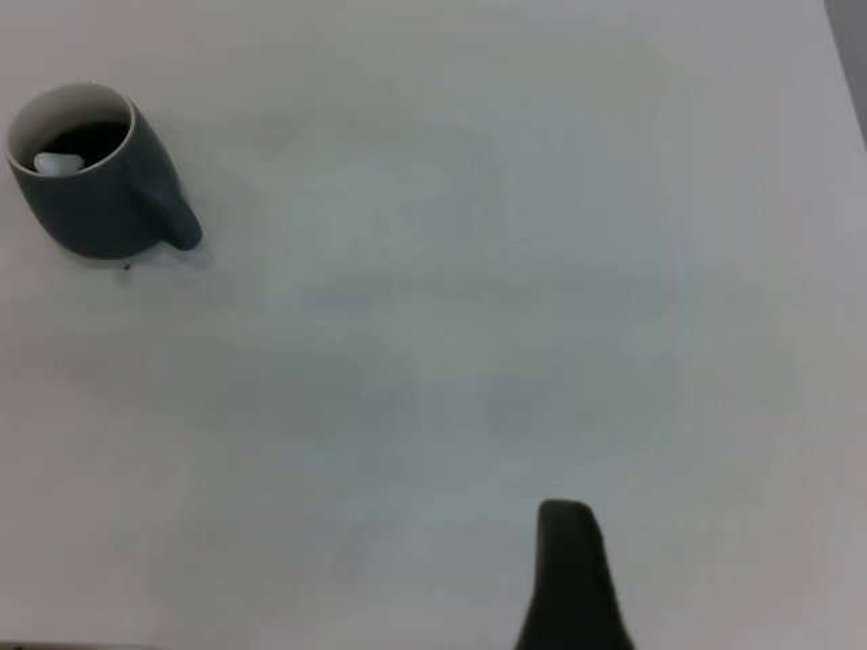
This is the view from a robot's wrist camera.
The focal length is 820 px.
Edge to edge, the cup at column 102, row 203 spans 91 mm.
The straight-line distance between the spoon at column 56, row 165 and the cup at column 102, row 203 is 37 mm.
